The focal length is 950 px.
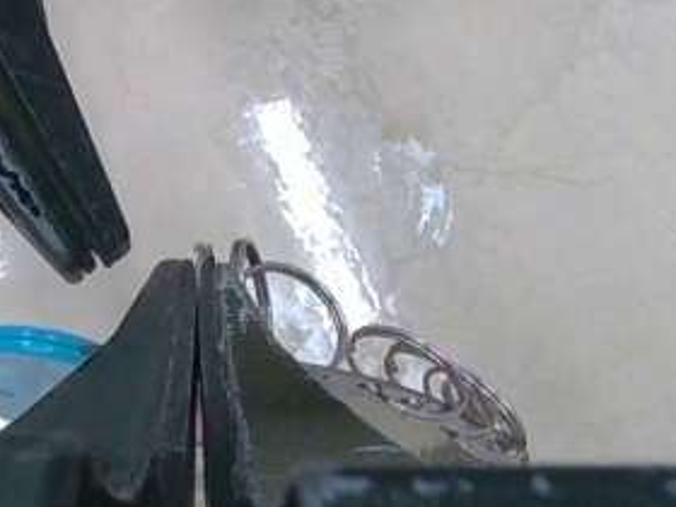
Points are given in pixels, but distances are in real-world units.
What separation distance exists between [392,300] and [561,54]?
12.5cm

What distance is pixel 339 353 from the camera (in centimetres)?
35.7

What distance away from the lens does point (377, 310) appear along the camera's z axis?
36.3 cm

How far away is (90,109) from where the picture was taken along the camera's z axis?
1.291 feet

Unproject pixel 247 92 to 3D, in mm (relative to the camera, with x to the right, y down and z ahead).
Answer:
(-38, -67, 394)

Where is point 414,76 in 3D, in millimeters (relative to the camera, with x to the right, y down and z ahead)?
(31, -73, 394)

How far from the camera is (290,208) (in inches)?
14.84

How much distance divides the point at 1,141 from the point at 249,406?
0.062m

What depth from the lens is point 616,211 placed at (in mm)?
374

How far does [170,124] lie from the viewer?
15.36 inches

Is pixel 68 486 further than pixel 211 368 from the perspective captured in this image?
No

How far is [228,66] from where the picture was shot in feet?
1.306

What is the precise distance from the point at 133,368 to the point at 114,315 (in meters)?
0.276

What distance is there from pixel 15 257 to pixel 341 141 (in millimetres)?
140

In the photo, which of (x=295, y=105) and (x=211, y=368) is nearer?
(x=211, y=368)

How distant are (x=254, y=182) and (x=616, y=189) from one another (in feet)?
0.455

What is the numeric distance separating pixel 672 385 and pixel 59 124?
0.278m

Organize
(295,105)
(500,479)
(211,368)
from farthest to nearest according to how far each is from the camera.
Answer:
(295,105) → (211,368) → (500,479)

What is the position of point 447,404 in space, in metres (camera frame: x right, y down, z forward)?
(0.037, 0.053, 0.350)

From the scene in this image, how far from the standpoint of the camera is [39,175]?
5.24 inches

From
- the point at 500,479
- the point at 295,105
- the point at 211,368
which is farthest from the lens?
the point at 295,105

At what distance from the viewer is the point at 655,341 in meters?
0.358
